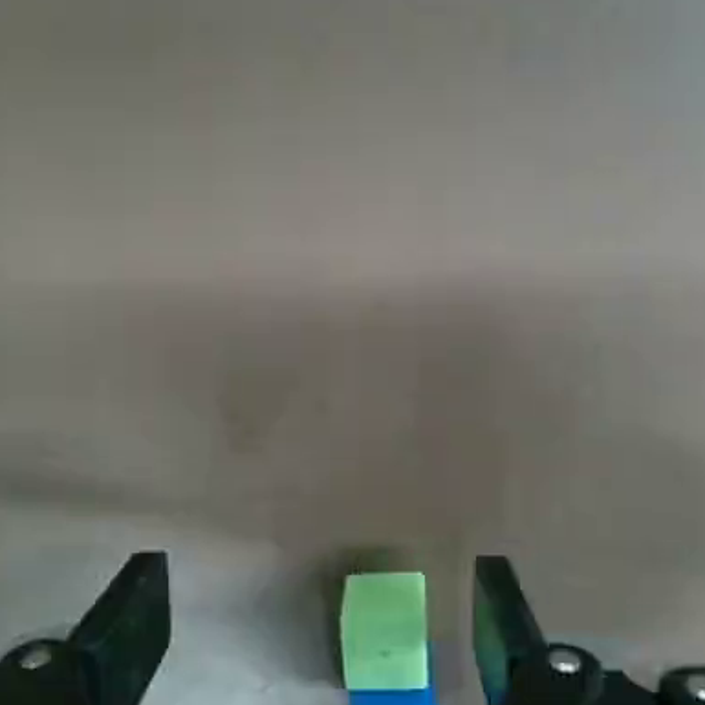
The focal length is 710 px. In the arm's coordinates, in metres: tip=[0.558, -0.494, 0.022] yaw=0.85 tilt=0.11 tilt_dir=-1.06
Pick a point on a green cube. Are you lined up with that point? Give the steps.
Green cube: at (381, 629)
Spot straight below the gripper: (332, 537)
Gap right in the picture ≈ 0.012 m
Gap up in the picture ≈ -0.009 m
Picture right, in the arm's axes = (cos(yaw), sin(yaw)) = (cos(0.85), sin(0.85)) = (0.660, 0.751)
Picture up, in the arm's axes = (-sin(yaw), cos(yaw)) = (-0.751, 0.660)
Move = gap right · picture right + gap up · picture up = 0.012 · (0.660, 0.751) + (-0.009) · (-0.751, 0.660) = (0.015, 0.003) m
New position = tip + move = (0.558, -0.494) + (0.015, 0.003) = (0.573, -0.491) m
Length of the move = √(0.015² + 0.003²) = 0.015 m
Lined up (within 0.02 m)? 0.015 < 0.02, so yes
